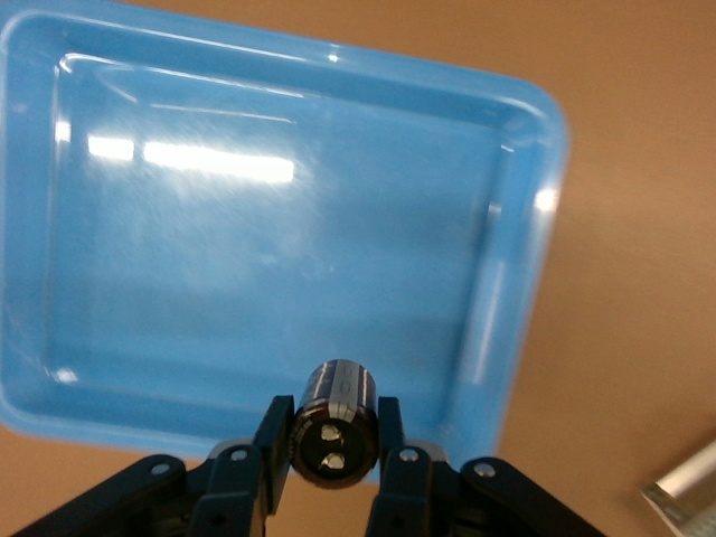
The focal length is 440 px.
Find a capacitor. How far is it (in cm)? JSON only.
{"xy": [333, 435], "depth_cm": 13.6}
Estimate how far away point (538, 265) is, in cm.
29.9
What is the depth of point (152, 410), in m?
0.30
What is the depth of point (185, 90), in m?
0.27
